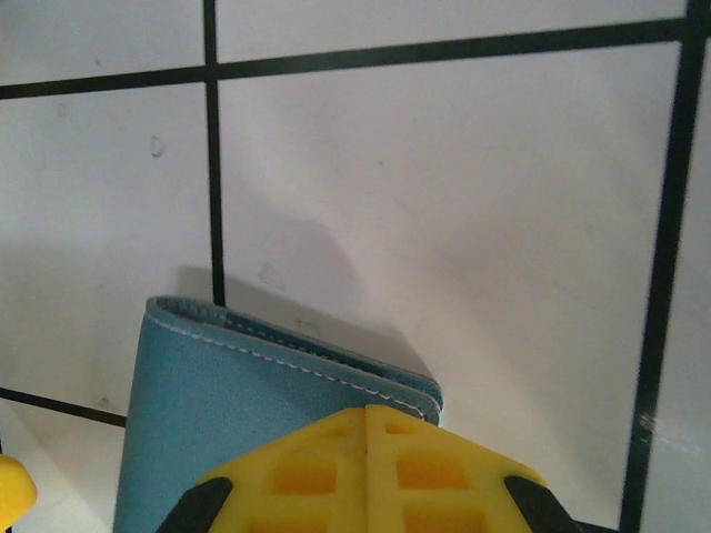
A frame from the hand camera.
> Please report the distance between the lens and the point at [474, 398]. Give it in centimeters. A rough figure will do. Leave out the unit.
10
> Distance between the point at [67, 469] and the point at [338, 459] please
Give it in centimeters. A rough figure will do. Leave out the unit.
13
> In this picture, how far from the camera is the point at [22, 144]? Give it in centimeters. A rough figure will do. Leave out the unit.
13
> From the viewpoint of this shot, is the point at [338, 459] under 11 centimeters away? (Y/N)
Y
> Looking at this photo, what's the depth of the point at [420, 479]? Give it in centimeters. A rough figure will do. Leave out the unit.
7
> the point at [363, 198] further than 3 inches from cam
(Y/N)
Y
